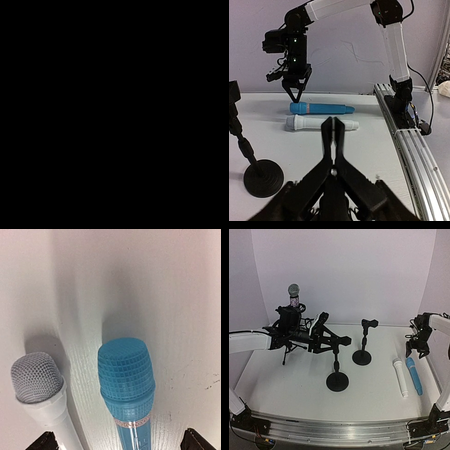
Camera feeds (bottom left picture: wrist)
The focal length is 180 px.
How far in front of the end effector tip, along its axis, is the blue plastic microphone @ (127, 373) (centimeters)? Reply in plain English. Moving straight along its axis, the tool tip reaches the level of the blue plastic microphone @ (127, 373) after 4.1 cm.
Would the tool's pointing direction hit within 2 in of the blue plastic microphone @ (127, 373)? yes
